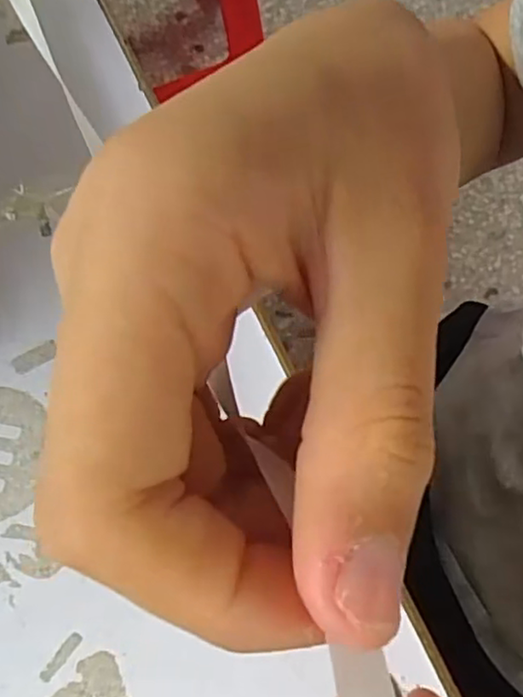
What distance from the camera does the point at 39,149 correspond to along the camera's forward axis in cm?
30.7

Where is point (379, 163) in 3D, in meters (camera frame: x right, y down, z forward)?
(0.017, -0.027, 0.094)

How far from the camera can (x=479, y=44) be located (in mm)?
266

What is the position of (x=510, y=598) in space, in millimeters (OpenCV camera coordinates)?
(144, 144, 361)

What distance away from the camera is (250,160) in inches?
3.22

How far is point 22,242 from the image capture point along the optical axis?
29.6cm

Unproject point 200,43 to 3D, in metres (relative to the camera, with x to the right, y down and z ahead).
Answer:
(-0.111, -0.568, 1.216)

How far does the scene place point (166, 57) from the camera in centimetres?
120.2

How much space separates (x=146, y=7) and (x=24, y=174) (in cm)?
111.7

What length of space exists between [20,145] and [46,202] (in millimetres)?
38

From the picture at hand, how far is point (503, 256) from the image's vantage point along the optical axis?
3.518 ft

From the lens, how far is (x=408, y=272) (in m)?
0.090

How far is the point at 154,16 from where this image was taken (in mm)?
1238

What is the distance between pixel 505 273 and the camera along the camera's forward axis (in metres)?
1.075
